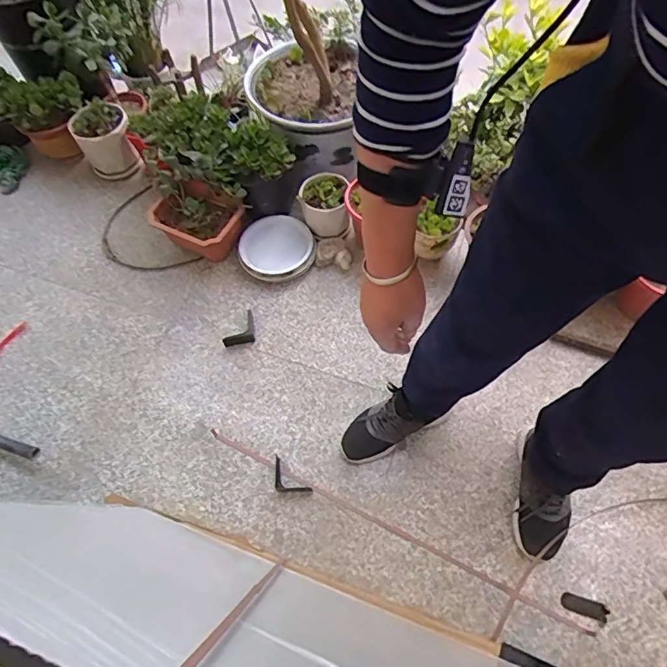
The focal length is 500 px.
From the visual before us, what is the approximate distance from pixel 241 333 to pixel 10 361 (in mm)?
575

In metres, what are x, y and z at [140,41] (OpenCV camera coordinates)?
(-0.679, -1.023, 1.748)

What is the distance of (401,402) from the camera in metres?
1.01

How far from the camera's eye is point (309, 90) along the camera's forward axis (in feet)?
4.63

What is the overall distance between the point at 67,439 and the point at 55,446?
0.03 metres

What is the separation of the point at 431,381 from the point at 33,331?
40.63 inches

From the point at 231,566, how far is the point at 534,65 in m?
1.47

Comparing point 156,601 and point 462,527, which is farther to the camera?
point 462,527

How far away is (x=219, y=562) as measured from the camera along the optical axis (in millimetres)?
938

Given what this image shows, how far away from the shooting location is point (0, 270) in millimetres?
1397

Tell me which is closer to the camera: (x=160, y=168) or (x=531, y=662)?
(x=531, y=662)

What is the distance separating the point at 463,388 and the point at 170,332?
751mm

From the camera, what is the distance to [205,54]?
2474 mm

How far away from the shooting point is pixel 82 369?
1.21 metres

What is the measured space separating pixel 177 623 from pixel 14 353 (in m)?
0.83

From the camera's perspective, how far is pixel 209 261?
1.37 m

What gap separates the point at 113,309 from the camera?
131.3 centimetres

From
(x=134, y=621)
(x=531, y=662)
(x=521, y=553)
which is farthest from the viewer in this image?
(x=521, y=553)

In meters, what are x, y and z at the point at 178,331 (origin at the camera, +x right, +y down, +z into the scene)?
(-0.394, -0.004, 1.267)

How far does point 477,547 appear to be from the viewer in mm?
977

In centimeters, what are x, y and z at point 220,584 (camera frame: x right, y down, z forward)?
(-20.0, 44.5, 88.1)

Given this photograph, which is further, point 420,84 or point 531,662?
point 531,662

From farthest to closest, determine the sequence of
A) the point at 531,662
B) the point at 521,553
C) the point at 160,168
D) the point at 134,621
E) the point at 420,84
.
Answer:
the point at 160,168 > the point at 521,553 > the point at 531,662 > the point at 134,621 > the point at 420,84
